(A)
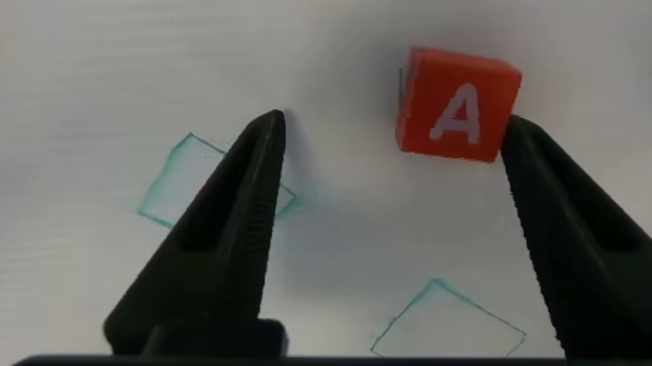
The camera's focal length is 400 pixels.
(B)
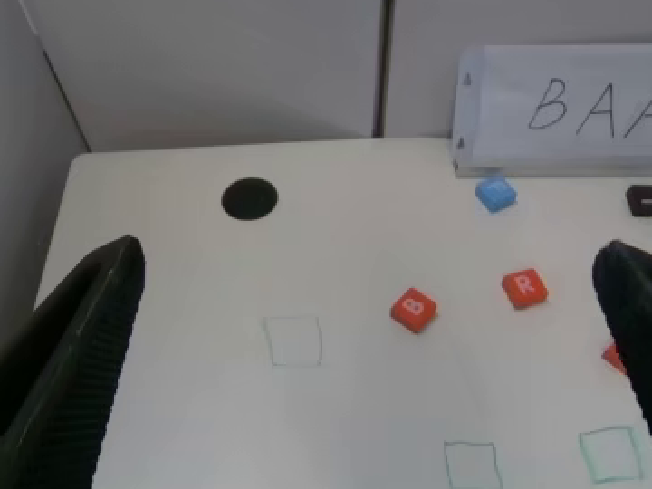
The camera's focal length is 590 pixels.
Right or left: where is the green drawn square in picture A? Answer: right
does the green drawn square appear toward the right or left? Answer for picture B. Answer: right
